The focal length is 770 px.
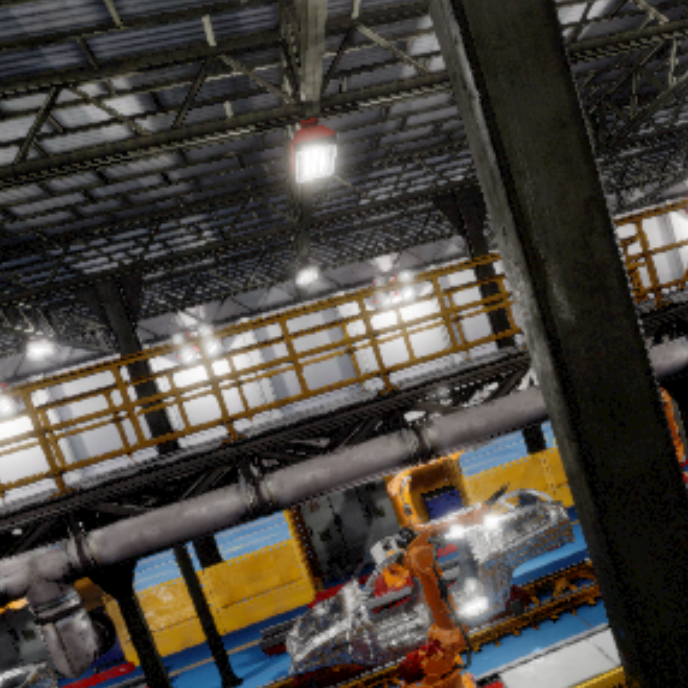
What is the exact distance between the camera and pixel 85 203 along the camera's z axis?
16703mm

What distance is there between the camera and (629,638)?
132 inches

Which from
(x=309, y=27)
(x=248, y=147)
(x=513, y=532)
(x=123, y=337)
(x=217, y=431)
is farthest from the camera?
(x=217, y=431)

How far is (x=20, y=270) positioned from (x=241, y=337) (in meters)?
13.2

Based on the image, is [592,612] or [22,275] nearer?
[592,612]

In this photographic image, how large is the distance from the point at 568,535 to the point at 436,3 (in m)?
9.22

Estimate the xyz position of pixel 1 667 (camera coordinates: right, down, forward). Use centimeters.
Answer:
(-727, 719, 1803)

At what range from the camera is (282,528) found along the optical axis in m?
28.4

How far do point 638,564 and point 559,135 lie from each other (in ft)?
6.32

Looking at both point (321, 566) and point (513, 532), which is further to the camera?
point (321, 566)

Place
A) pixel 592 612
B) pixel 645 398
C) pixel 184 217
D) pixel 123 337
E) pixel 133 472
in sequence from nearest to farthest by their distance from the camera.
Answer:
pixel 645 398 < pixel 133 472 < pixel 592 612 < pixel 123 337 < pixel 184 217

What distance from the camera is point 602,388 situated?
10.7 feet

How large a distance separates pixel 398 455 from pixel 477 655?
385cm

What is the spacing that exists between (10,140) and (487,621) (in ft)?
32.7

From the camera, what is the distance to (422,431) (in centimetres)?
948

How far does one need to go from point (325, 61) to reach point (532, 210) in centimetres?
1016

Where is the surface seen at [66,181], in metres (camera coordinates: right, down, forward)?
(-4.59, -2.68, 15.32)

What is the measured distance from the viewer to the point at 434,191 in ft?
62.3

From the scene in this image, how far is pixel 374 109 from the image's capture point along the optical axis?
50.9ft

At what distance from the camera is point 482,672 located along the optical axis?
10276 mm

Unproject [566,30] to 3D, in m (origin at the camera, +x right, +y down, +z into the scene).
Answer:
(4.00, -5.45, 13.79)

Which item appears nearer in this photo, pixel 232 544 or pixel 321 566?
pixel 321 566

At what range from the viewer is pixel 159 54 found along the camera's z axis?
11.2 meters
